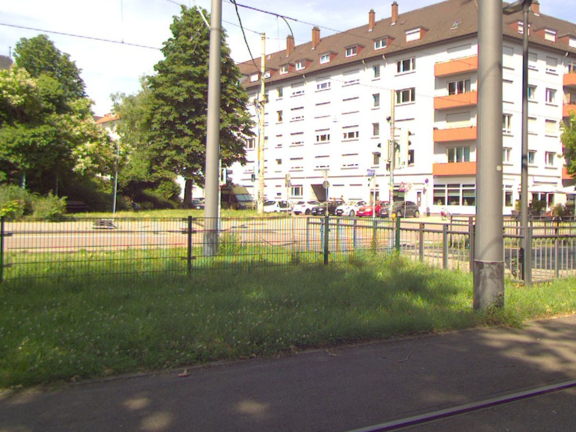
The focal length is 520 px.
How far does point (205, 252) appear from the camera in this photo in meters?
11.6

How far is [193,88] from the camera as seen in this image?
130 feet

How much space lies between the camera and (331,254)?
39.1ft

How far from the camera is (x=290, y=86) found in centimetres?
6228

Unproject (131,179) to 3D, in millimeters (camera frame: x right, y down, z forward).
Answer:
(-12511, -2823, 42162)

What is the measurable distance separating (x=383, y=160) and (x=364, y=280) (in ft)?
24.7

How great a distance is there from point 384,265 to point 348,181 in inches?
1835

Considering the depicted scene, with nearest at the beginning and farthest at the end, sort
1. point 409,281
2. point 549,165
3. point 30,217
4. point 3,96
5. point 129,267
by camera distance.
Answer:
point 409,281
point 129,267
point 30,217
point 3,96
point 549,165

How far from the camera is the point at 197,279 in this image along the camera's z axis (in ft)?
27.1

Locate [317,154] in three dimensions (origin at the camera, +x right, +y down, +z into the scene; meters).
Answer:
(3.34, -6.78, 59.01)

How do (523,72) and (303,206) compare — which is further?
(303,206)

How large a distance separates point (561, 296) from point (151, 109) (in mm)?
41143

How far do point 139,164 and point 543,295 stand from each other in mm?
36772

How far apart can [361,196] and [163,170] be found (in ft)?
62.7

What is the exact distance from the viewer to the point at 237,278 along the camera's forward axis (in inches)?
323

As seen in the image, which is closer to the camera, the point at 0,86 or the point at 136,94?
the point at 0,86

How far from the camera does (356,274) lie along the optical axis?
27.9 ft

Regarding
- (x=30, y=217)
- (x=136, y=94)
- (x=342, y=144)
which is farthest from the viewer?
(x=342, y=144)

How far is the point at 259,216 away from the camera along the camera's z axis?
109 ft

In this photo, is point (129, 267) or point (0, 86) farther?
point (0, 86)

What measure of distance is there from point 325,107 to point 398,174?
12.6 metres

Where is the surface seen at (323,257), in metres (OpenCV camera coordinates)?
(0.76, 0.85, 11.29)

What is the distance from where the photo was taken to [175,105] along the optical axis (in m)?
39.8
